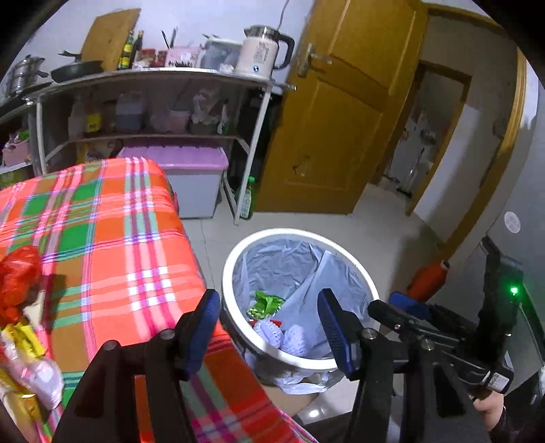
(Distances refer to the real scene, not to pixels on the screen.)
Input: How far is it from point column 394, row 134 over to point column 309, row 193?
Output: The vector from point column 394, row 134 to point column 309, row 193 has a length of 6.4 ft.
Input: Determine whether point column 342, row 127 or point column 394, row 134 is closer to the camera.
Output: Weighing point column 342, row 127 against point column 394, row 134 for camera distance, the nearer is point column 342, row 127.
Input: does point column 116, row 332 sit closer to the lens than point column 168, row 102 does
Write 1 for yes and 0 for no.
Output: 1
